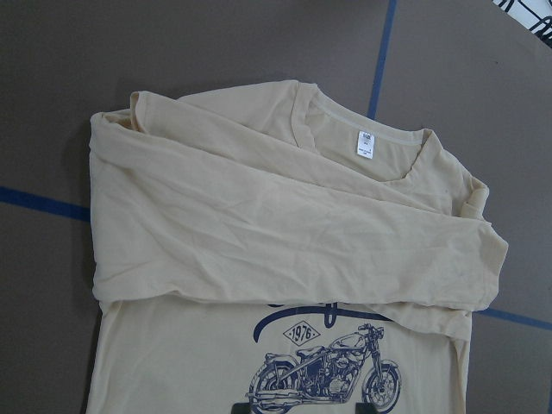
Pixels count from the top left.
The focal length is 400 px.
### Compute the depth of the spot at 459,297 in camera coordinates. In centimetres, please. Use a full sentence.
The spot at 459,297 lies at roughly 43.5 cm from the camera.

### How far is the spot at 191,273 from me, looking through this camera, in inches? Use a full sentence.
From the viewpoint of this photo, the spot at 191,273 is 12.5 in away.

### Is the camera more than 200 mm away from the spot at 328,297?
yes

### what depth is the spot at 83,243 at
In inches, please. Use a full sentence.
The spot at 83,243 sits 11.3 in from the camera.

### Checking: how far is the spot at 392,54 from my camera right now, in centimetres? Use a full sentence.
Relative to the camera, the spot at 392,54 sits at a depth of 43.9 cm.

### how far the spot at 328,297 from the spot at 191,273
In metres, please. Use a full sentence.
From the spot at 328,297 to the spot at 191,273 it is 0.133 m.

